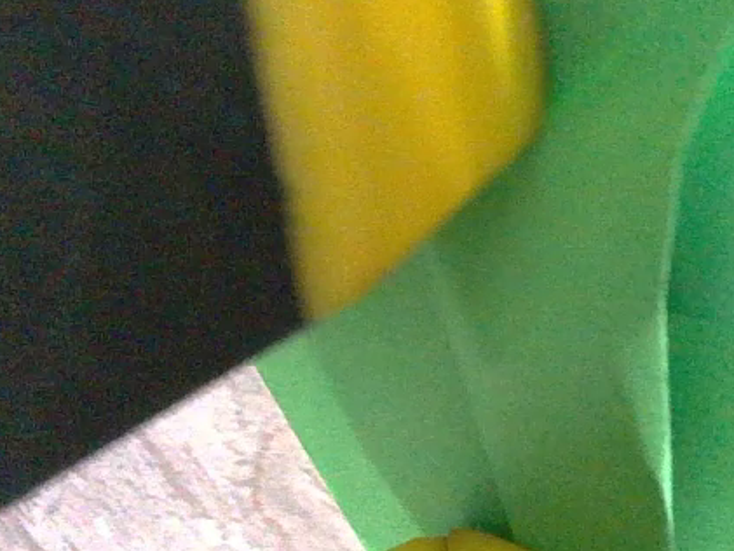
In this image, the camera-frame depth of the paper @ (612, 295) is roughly 7 centimetres.
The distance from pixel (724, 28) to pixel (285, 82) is 4 centimetres.
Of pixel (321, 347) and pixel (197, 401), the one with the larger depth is pixel (197, 401).
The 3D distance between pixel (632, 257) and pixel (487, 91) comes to 2 centimetres.
